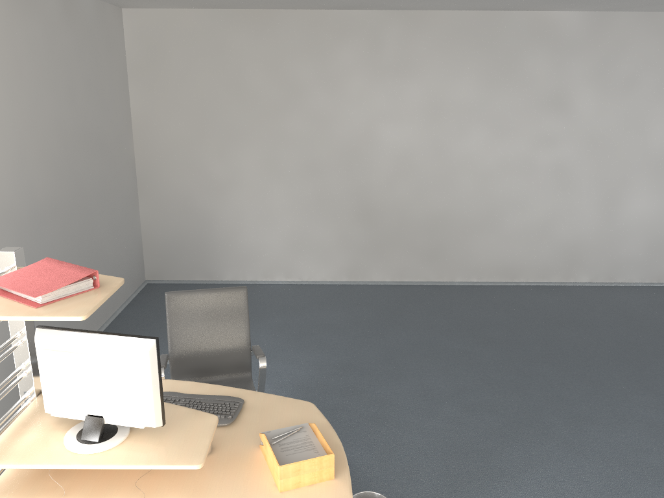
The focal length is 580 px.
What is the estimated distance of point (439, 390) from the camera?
4384 millimetres

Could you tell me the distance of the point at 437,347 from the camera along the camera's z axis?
5115 mm

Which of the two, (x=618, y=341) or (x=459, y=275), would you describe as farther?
(x=459, y=275)

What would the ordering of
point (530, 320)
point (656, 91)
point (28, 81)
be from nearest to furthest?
point (28, 81), point (530, 320), point (656, 91)

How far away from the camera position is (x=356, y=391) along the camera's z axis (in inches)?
172

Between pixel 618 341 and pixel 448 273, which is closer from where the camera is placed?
pixel 618 341

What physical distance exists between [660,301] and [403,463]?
4.19 m

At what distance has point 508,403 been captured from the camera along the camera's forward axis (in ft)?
13.8

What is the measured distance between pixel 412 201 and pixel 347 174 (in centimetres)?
79

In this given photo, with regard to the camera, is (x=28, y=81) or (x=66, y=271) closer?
(x=66, y=271)

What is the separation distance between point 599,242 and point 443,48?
2.85 metres

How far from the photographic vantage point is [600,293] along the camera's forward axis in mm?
6481

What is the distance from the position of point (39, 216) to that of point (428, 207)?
3957mm

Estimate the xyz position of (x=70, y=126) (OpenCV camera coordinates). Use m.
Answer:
(-2.17, -1.02, 4.78)

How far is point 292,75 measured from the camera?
20.1ft

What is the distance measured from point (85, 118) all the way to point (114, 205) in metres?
0.98

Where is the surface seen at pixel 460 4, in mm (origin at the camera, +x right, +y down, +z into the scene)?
(1240, -2352, 5540)

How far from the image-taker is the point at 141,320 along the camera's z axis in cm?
566

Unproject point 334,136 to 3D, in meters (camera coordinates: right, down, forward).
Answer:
(0.03, -1.23, 6.29)

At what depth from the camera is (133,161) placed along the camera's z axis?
20.7 ft

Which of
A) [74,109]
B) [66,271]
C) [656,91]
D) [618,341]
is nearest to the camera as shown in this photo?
[66,271]

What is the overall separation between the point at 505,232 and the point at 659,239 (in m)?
1.78

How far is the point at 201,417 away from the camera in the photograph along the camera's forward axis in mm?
2414
